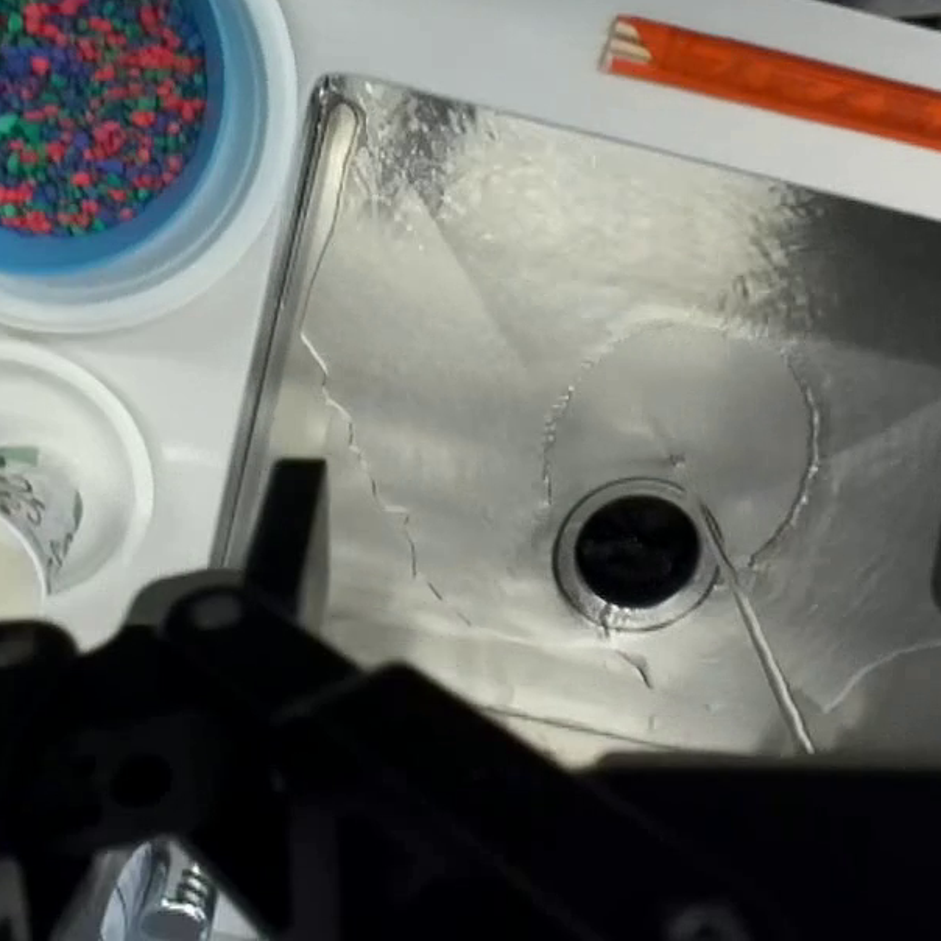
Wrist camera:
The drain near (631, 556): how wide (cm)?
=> 11.0 cm
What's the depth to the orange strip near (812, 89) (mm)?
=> 557 mm
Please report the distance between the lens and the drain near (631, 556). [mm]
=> 803 mm
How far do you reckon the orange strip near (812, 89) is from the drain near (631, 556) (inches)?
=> 14.3 in
